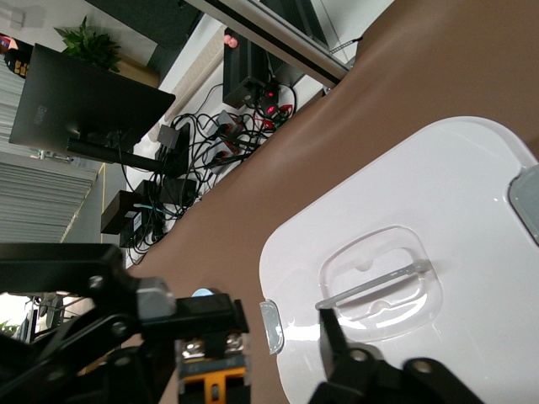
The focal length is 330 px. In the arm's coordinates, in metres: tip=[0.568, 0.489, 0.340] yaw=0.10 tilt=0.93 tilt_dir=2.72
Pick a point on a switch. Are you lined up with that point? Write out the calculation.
Switch: at (210, 374)
Where the gripper would land if lowered straight down: (250, 321)
Error right in the image ≈ 0.007 m (as if seen from straight overhead; perspective puts the point's pixel left of the landing spot)
Error up in the image ≈ -0.020 m
Image right, in the arm's axes = (cos(yaw), sin(yaw)) = (cos(0.10), sin(0.10)) = (0.995, 0.100)
Image up, in the arm's axes = (-sin(yaw), cos(yaw)) = (-0.100, 0.995)
Move = error right × image right + error up × image up = 0.007 × (0.995, 0.100) + (-0.020) × (-0.100, 0.995) = (0.009, -0.019) m
Goal = tip + move = (0.568, 0.489) + (0.009, -0.019) = (0.577, 0.470) m
Length of the move = √(0.009² + (-0.019)²) = 0.021 m
Lined up (within 0.02 m)? 0.021 ≥ 0.02, so no
